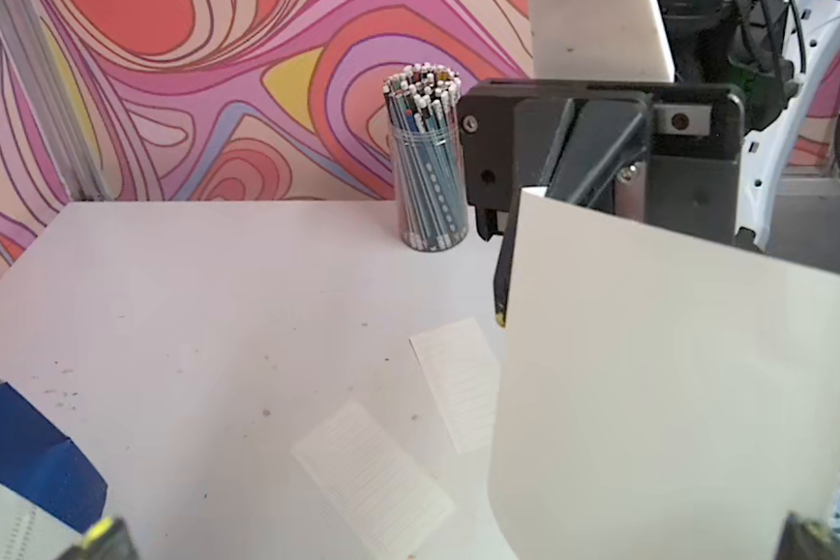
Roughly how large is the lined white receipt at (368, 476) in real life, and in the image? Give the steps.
True span ≈ 13.2 cm
Edge pixels: (322, 423), (423, 540)
Apparent span = sqrt((423 - 322)^2 + (540 - 423)^2) = 155 px
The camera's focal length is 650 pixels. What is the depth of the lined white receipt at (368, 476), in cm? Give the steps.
Distance from the camera = focal length * true span / apparent span = 650 * 13.2 / 155 = 55.4 cm
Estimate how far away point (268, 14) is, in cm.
78.4
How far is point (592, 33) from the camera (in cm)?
23.7
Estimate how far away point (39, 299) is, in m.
0.734
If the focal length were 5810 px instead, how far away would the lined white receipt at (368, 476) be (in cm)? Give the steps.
Distance from the camera = focal length * true span / apparent span = 5810 * 13.2 / 155 = 494.8 cm
